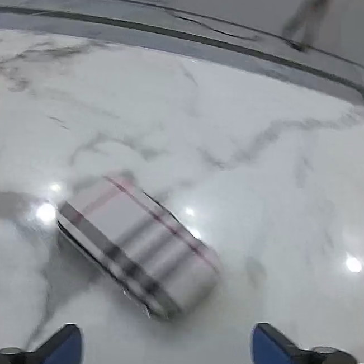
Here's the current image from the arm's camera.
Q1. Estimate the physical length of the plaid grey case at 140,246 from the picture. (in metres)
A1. Roughly 0.111 m.

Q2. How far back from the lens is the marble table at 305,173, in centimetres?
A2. Depth: 37.7 cm.

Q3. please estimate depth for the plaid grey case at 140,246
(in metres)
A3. That's 0.262 m.

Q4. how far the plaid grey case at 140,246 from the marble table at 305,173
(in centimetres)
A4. ~19.7 cm

